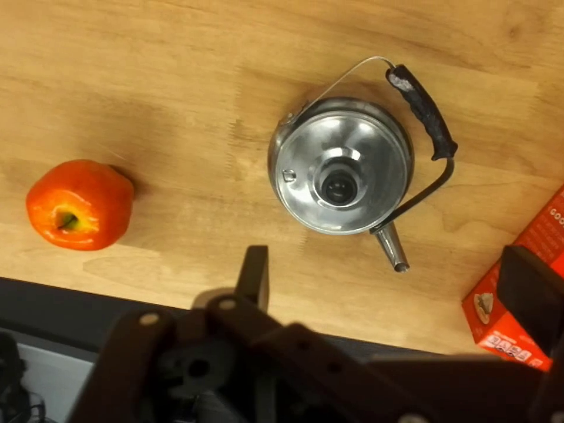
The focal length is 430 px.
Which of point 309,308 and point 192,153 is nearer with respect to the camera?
point 192,153

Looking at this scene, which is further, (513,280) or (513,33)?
(513,33)

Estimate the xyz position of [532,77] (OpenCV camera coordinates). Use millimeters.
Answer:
(201, -108, 334)

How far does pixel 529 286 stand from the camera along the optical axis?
13.5 cm

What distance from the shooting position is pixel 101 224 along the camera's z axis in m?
0.35

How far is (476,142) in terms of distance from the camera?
1.192 ft

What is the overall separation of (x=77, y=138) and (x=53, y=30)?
9.0 cm

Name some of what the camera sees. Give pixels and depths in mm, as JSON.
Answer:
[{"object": "dark knob", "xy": [339, 188], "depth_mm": 297}]

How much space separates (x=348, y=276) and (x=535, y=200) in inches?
7.52

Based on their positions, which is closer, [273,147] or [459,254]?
[273,147]

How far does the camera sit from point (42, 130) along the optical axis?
406 millimetres

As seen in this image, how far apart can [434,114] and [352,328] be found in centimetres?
26.8

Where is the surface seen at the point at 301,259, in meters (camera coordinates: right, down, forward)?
(0.020, 0.050, 0.440)

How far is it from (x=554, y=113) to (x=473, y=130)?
0.214 ft

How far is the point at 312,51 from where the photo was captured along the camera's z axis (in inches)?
13.63

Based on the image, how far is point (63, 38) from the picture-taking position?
366 mm

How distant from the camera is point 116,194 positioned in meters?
0.37

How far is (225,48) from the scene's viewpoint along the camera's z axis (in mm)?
354
